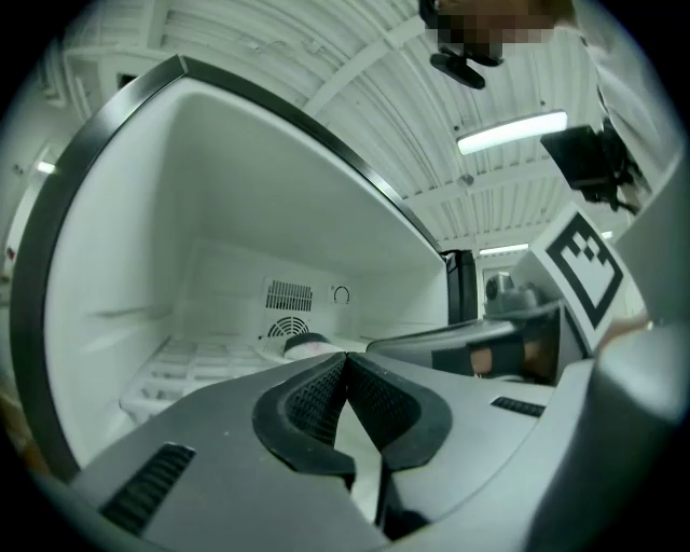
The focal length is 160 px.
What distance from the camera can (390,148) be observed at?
85.41 inches

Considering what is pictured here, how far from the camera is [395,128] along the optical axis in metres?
1.82

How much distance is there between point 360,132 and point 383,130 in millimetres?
333

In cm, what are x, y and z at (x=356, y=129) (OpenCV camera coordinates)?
(17.7, -212.5, 191.6)

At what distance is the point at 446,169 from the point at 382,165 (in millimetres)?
1196

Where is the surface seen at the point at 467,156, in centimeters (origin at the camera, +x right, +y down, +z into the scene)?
(205.6, -197.4, 197.4)

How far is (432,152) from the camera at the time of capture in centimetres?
208.9

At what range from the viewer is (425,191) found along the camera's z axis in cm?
299.6

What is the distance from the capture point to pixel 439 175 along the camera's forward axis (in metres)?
2.52

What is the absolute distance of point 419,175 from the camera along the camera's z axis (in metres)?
2.62

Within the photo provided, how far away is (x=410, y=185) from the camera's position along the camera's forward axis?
9.653 feet

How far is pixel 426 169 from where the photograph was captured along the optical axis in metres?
2.46
